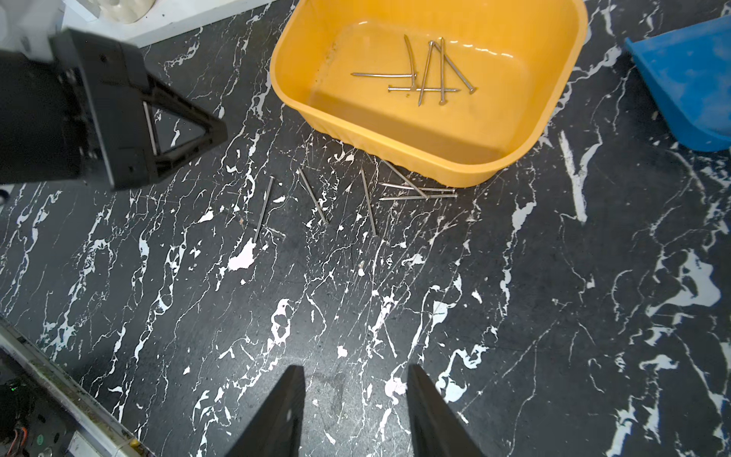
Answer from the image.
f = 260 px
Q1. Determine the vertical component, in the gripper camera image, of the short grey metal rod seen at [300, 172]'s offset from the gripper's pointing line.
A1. up by 0.5 in

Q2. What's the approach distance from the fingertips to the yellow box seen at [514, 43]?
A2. approximately 9.1 in

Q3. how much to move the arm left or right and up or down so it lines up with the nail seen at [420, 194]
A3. right by 2.5 in, up by 0.1 in

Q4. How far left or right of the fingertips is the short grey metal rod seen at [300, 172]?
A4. left by 2.6 in

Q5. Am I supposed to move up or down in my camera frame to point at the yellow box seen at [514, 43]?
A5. up

